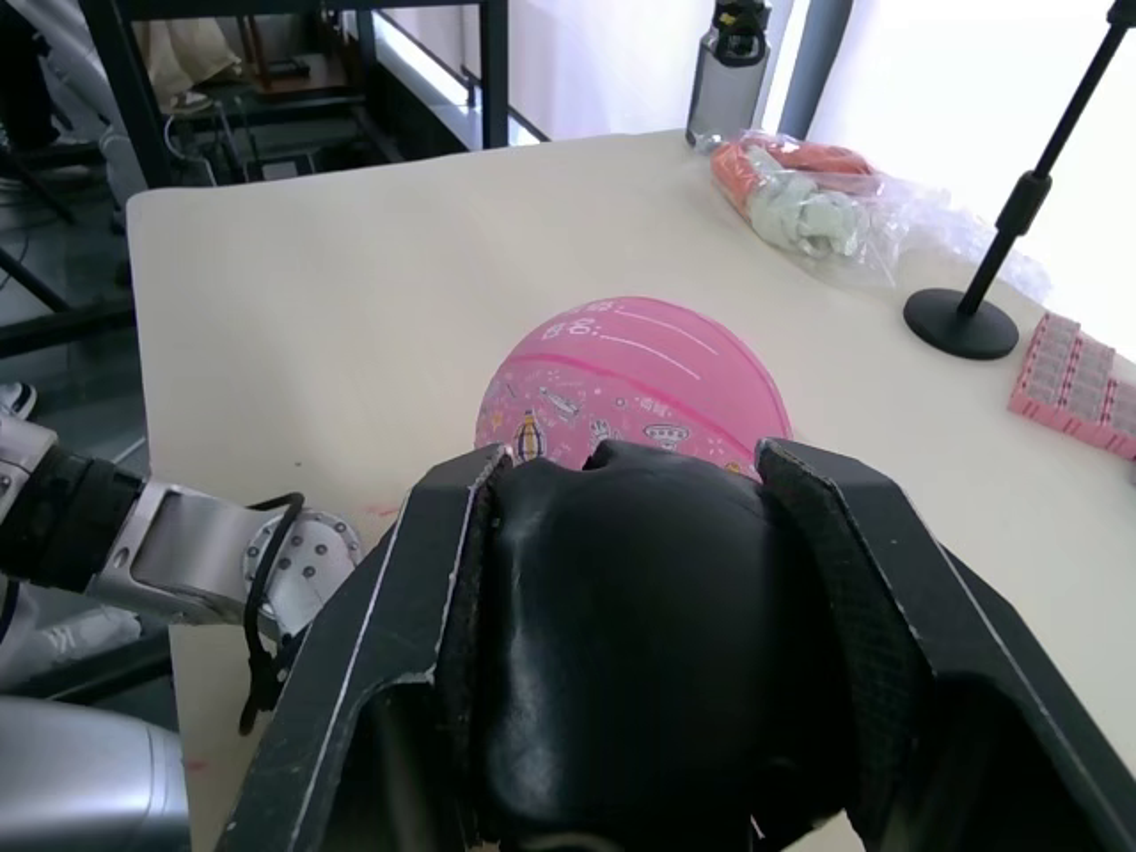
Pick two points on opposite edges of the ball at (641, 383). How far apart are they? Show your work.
Physical span ≈ 14.7 cm
Edge pixels: (494, 378), (776, 389)
Span in the image = √((776 - 494)² + (389 - 378)²) = 282 px
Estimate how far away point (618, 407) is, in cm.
32.2
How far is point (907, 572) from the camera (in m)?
0.062
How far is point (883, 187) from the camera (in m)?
0.705
